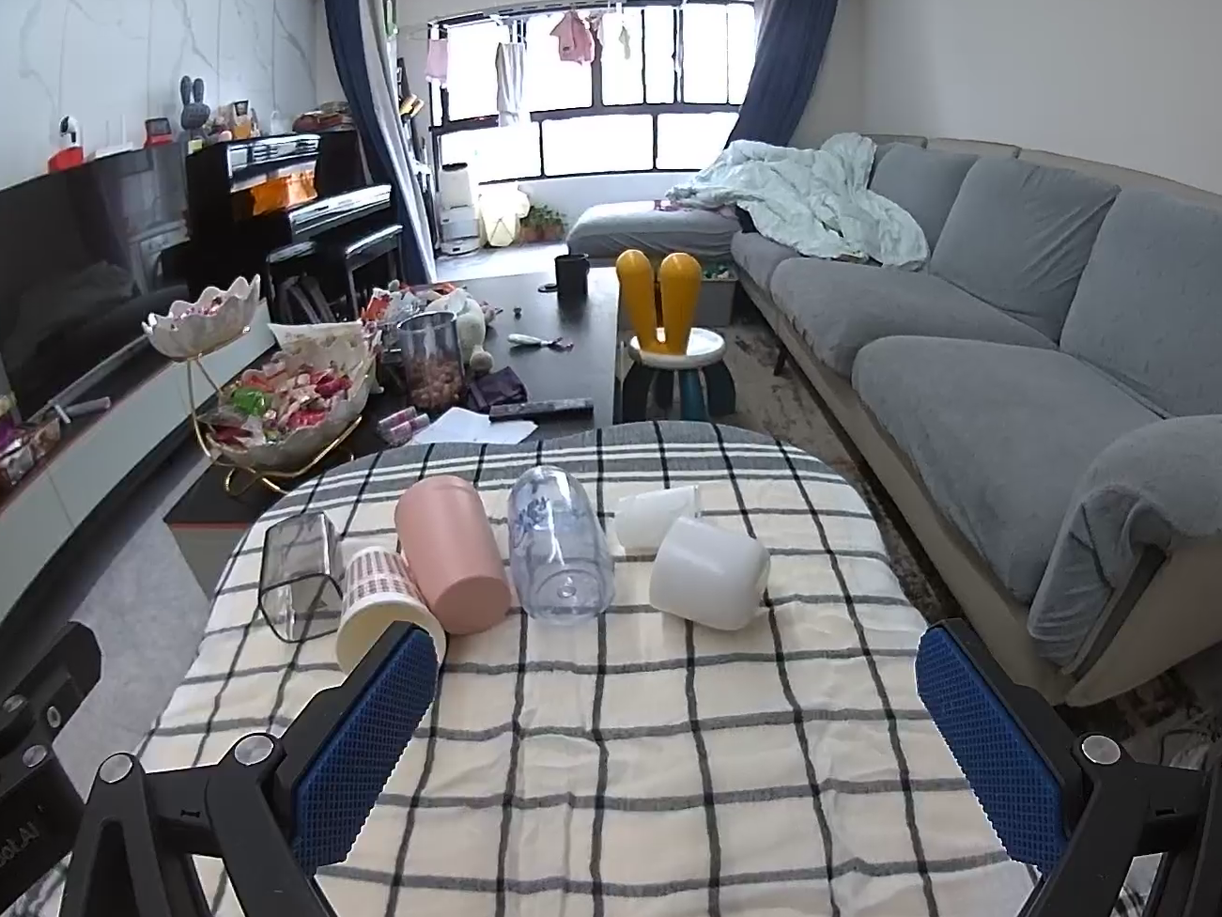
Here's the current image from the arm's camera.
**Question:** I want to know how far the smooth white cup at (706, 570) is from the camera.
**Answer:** ~35.8 centimeters

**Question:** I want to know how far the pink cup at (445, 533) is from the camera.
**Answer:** ~37.6 centimeters

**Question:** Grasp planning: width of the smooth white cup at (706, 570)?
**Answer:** ~7.1 centimeters

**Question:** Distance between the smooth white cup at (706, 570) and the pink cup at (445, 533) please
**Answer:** ~18.0 centimeters

